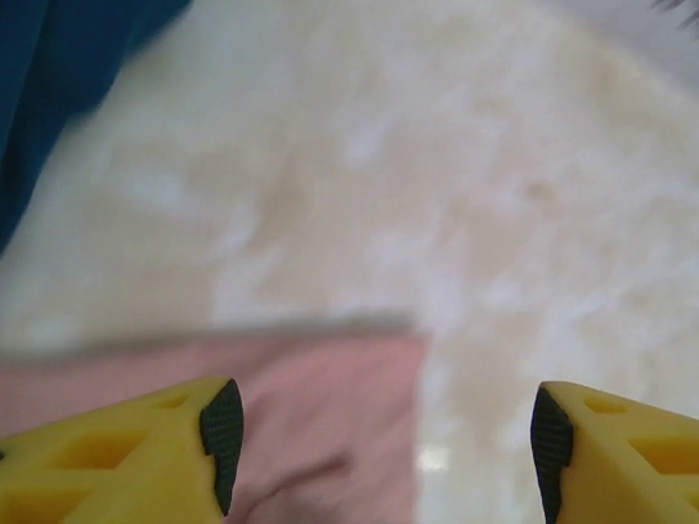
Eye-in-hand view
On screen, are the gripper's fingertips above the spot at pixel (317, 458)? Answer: Yes.
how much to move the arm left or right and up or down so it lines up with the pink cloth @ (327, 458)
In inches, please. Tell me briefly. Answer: Correction is 0.8 in to the left and 3.1 in down.
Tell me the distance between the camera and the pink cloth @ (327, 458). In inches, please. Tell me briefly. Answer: It's roughly 6.8 in from the lens.
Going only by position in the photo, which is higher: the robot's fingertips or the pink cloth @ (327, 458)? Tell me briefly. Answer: The robot's fingertips are higher in the photo.
